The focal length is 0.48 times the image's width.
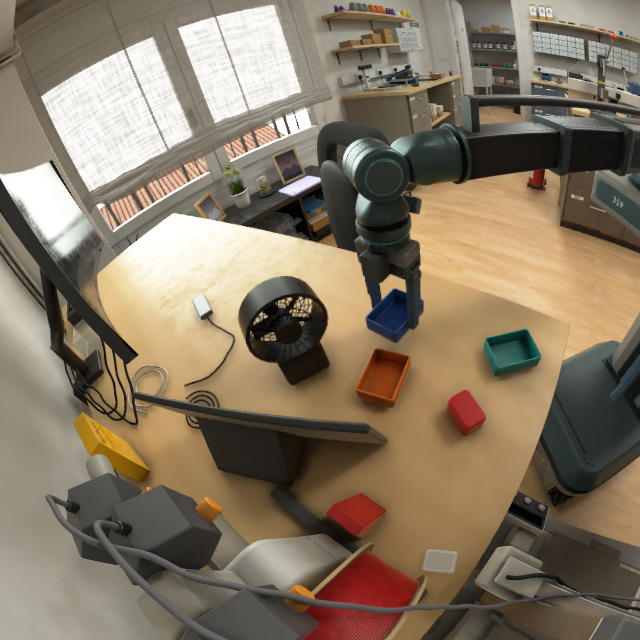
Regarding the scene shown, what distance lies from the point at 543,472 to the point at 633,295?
133.6cm

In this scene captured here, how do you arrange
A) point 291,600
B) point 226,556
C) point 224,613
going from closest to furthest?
point 224,613 → point 291,600 → point 226,556

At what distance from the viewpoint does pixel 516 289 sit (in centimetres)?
144.5

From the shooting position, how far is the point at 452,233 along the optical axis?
74.77 inches

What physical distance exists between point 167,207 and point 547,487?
2.45 meters

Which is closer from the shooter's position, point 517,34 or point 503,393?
point 503,393

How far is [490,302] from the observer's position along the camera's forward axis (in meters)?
0.53

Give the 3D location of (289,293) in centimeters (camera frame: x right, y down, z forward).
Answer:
(-4.0, -3.5, 40.9)

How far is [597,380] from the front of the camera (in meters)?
0.76

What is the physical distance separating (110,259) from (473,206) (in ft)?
8.11

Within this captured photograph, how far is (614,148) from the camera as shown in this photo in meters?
0.26

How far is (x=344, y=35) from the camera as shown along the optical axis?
1.83 metres

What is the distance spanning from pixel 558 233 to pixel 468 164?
2076 mm

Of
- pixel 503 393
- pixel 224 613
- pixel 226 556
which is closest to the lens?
pixel 224 613

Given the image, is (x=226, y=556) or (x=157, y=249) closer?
(x=226, y=556)

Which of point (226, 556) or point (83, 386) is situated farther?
point (83, 386)

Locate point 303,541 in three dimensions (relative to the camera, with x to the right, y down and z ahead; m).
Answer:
(-0.016, 0.210, 0.241)

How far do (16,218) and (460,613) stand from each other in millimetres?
889

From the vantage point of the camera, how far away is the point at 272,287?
0.42 metres

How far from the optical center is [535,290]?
140.3 cm

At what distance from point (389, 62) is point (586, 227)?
251.3cm

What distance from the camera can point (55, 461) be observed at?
35.5 centimetres

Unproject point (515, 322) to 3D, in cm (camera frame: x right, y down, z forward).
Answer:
(35.1, 0.4, 48.0)
